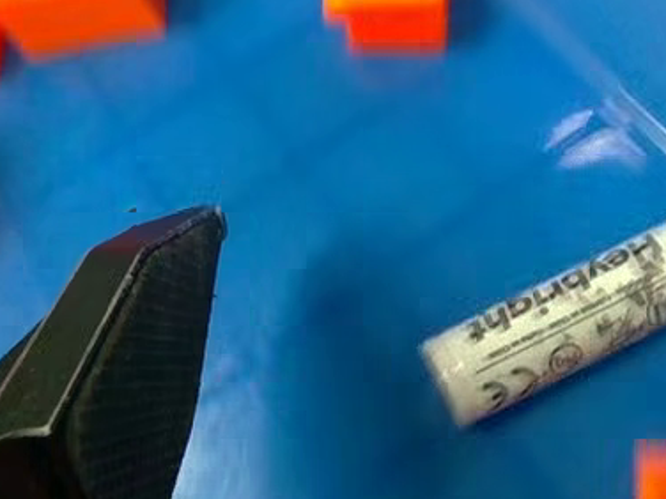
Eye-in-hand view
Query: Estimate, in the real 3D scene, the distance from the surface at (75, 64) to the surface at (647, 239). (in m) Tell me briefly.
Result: The surface at (647, 239) lies at a distance from the surface at (75, 64) of about 0.116 meters.
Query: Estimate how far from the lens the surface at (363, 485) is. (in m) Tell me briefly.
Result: The distance from the camera to the surface at (363, 485) is 0.107 meters.
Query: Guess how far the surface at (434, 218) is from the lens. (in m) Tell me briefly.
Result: The surface at (434, 218) lies at roughly 0.122 meters from the camera.
